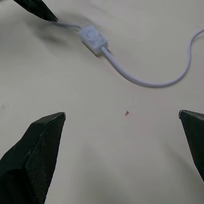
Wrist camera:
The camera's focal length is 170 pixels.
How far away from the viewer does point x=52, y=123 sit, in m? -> 0.081 m
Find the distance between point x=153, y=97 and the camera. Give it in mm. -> 201 mm
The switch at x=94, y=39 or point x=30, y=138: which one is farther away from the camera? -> the switch at x=94, y=39
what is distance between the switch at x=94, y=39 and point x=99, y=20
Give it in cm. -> 7.9 cm
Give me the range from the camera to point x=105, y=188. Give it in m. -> 0.115 m
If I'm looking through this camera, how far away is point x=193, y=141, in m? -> 0.085 m
